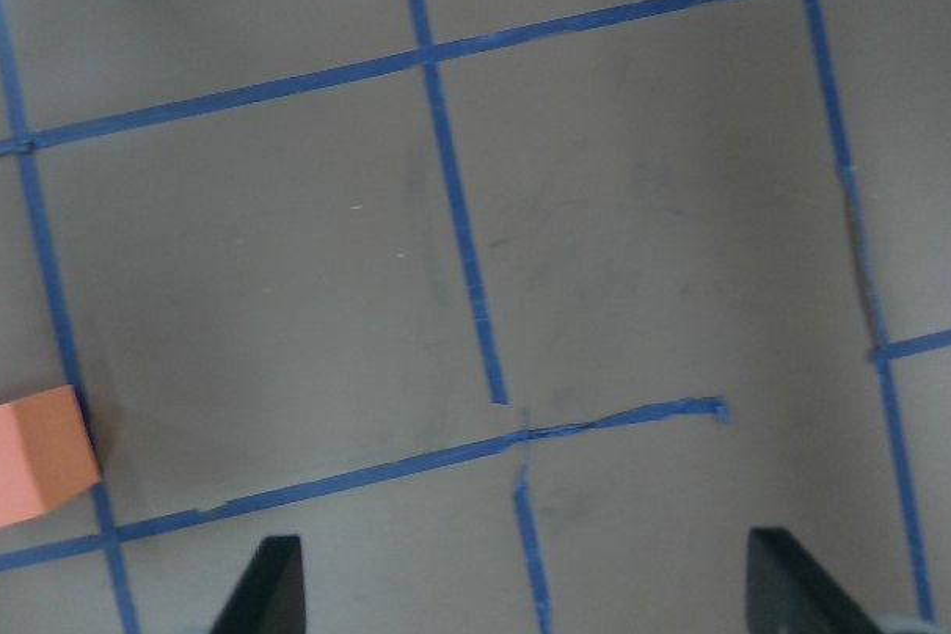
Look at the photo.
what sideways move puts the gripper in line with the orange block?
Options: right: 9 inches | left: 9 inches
left: 9 inches
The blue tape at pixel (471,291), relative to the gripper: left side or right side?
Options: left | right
left
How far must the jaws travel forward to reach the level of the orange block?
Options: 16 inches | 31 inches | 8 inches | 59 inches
8 inches
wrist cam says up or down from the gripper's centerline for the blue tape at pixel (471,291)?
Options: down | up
up
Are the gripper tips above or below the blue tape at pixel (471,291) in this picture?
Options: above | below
below
